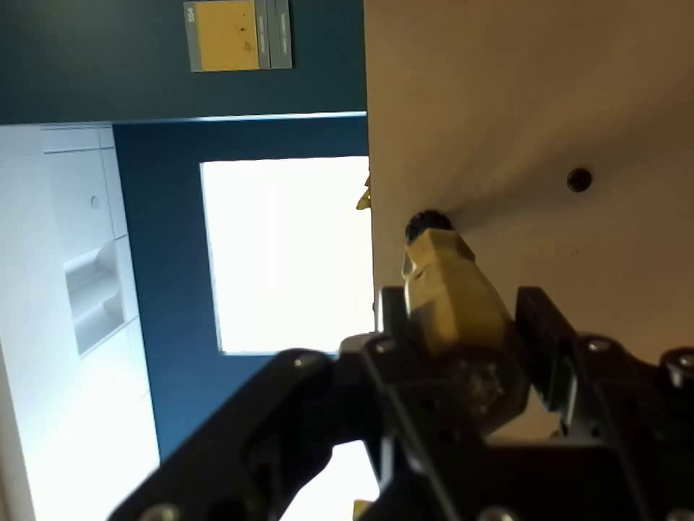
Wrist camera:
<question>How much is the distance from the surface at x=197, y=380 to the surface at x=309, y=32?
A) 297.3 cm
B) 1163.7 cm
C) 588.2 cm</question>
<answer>A) 297.3 cm</answer>
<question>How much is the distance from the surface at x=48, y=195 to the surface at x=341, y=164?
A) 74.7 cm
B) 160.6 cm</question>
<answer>B) 160.6 cm</answer>
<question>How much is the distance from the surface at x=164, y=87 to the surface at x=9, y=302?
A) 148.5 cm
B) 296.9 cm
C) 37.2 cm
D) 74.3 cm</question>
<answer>A) 148.5 cm</answer>
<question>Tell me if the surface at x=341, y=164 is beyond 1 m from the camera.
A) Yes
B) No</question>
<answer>A) Yes</answer>
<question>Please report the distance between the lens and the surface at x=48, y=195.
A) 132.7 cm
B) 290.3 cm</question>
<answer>B) 290.3 cm</answer>
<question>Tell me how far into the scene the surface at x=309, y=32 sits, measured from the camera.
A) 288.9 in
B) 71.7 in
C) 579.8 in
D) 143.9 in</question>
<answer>B) 71.7 in</answer>
